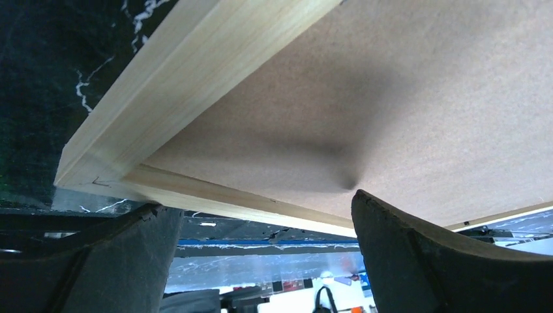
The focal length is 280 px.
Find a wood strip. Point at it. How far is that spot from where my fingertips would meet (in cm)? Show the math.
Where the fingertips would meet: pixel (266, 193), depth ≈ 14.9 cm
Wood strip: pixel (218, 37), depth ≈ 5.5 cm
Ahead = object depth − fingertip depth = 5.5 − 14.9 = -9.4 cm
Right of the fingertips ≈ -0.8 cm
Down from the fingertips ≈ -4.2 cm
Straight-line distance = √(ahead² + right² + down²) = √((-9.4)² + (-0.8)² + (-4.2)²) = 10.3 cm
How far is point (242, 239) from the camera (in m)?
0.265
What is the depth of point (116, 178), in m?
0.099
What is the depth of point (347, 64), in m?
0.074
